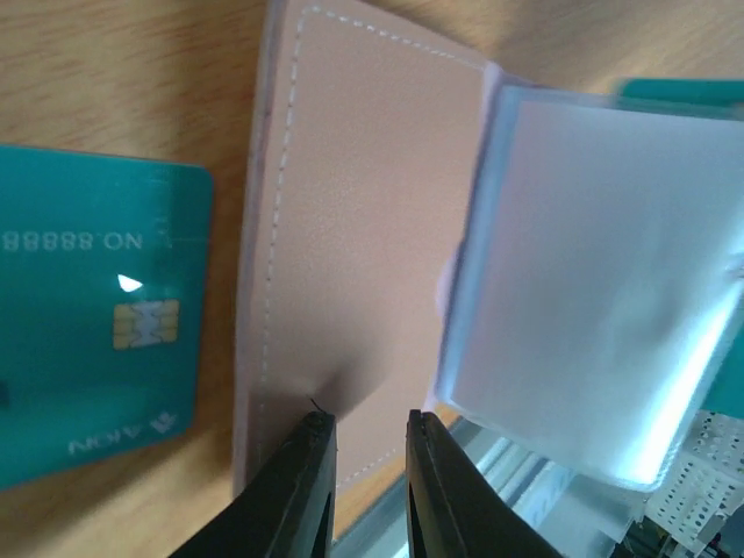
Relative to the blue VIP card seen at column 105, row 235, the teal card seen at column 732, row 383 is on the right in the image.
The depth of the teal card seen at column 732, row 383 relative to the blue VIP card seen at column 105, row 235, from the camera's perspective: farther.
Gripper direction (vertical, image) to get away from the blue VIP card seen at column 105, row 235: down.
